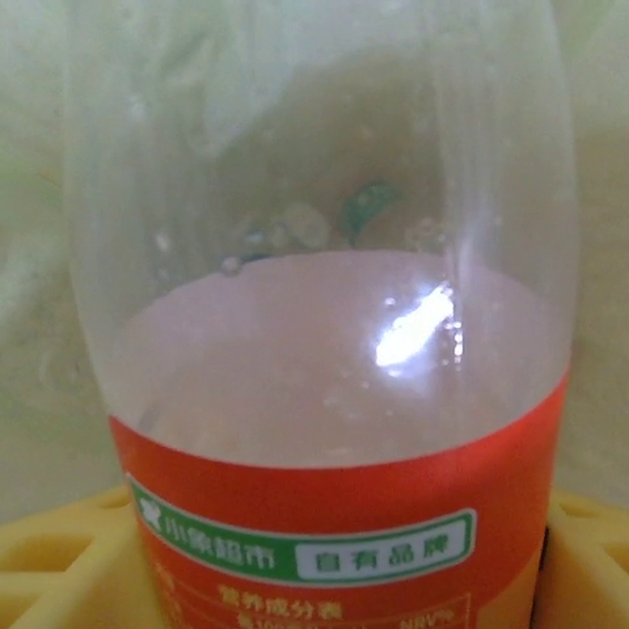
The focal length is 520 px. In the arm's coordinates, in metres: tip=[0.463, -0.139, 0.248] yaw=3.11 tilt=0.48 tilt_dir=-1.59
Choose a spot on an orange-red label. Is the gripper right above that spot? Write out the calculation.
Orange-red label: pixel (426, 543)
Where the gripper would land: (350, 506)
Offset right in the picture ~ 0.008 m
Offset up in the picture ~ 0.009 m (measured parallel to the ground, though from here the point appears below the landing spot)
Picture right, in the arm's axes = (cos(yaw), sin(yaw)) = (cos(3.11), sin(3.11)) = (-1.000, 0.032)
Picture up, in the arm's axes = (-sin(yaw), cos(yaw)) = (-0.032, -1.000)
Move = offset right * picture right + offset up * picture up = 0.008 * (-1.000, 0.032) + 0.009 * (-0.032, -1.000) = (-0.008, -0.009) m
Target = tip + move = (0.463, -0.139) + (-0.008, -0.009) = (0.455, -0.148) m
Distance to move = sqrt((-0.008)**2 + (-0.009)**2) = 0.012 m
Lined up (within 0.02 m)? 0.012 < 0.02, so yes
